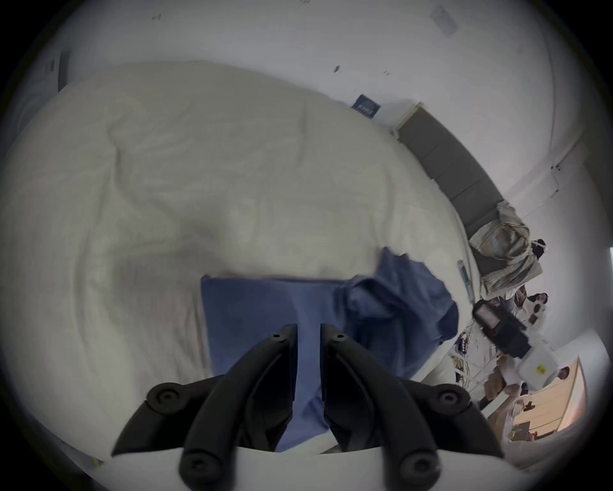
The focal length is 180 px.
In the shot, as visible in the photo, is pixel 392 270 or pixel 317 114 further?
pixel 317 114

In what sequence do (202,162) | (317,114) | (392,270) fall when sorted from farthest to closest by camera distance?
1. (317,114)
2. (392,270)
3. (202,162)

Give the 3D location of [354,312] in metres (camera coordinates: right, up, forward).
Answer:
(0.060, -0.084, 0.213)

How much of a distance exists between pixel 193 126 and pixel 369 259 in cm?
39.0

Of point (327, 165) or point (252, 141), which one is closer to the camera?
point (252, 141)

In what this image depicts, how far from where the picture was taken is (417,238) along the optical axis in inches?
16.09

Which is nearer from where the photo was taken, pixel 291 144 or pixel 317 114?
pixel 291 144

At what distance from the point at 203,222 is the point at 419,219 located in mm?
533

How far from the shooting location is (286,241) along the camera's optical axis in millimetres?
225

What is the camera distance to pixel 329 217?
0.283 m

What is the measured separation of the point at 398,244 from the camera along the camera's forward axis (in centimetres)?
35.0

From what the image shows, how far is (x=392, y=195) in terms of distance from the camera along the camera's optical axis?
17.41 inches

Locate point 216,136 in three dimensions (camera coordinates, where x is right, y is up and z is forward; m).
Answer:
(-0.155, 0.189, 0.252)

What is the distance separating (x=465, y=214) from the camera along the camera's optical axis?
647mm

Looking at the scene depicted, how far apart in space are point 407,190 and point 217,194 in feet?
1.834

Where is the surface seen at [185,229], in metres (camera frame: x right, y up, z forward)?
(-0.131, 0.018, 0.169)

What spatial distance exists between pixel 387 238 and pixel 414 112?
1.153 metres

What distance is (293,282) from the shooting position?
195mm

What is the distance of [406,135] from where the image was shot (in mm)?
918

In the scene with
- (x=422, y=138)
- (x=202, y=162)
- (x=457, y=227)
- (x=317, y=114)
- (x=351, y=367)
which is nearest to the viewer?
(x=351, y=367)

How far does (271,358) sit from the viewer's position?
7.1 centimetres

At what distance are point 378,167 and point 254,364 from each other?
0.571m

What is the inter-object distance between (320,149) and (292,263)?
11.65 inches
